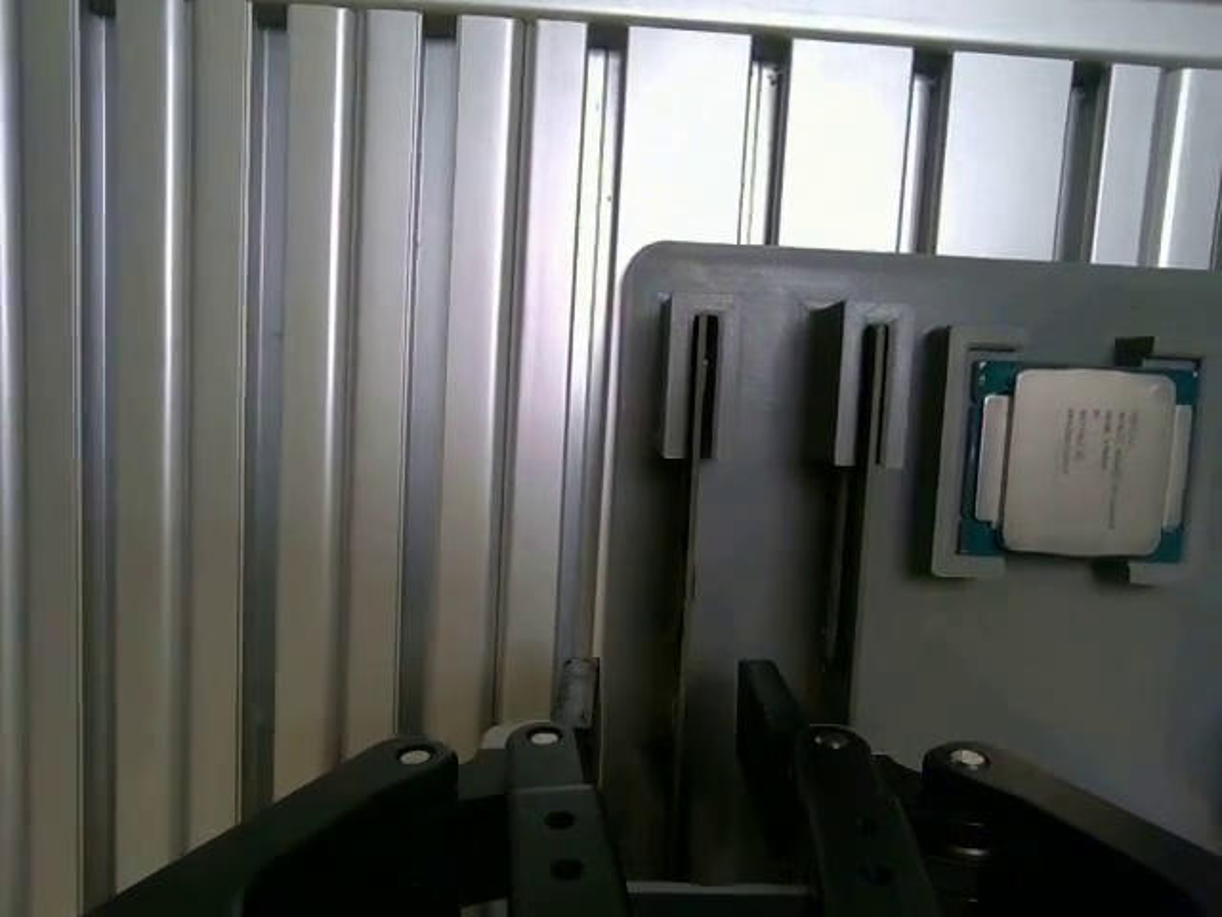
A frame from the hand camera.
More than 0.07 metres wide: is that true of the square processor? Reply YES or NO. NO
